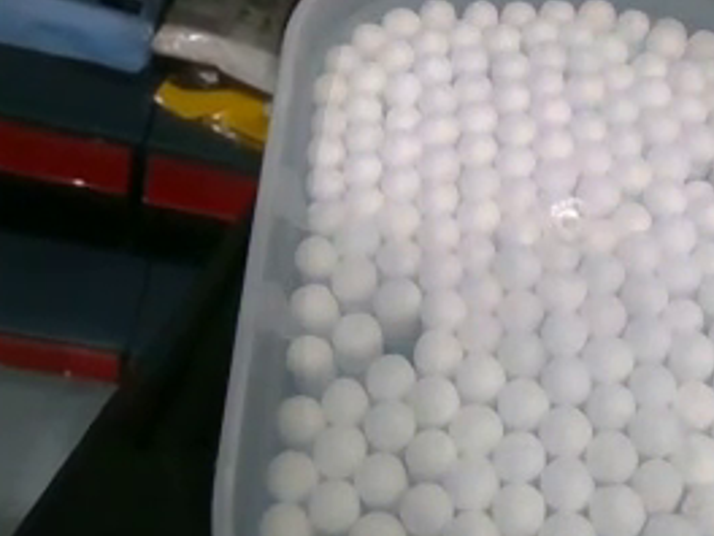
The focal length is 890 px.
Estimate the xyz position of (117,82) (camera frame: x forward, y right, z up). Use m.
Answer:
(0.723, -0.188, 0.147)

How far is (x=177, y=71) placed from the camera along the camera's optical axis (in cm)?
72.9

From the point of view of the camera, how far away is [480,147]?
0.396ft

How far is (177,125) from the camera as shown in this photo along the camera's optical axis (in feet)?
2.39

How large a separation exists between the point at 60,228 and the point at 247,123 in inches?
17.95

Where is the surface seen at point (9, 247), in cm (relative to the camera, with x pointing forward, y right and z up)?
(108.4, -39.8, 2.5)

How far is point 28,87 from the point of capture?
0.71m

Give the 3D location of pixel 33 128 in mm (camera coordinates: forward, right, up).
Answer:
(706, -244, 107)

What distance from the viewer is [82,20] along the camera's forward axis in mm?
698

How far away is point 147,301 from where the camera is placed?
1096mm

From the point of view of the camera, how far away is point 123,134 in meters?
0.71

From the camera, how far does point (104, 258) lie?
1.10 m

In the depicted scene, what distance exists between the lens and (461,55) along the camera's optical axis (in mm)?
128

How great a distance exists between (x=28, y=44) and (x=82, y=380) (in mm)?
551
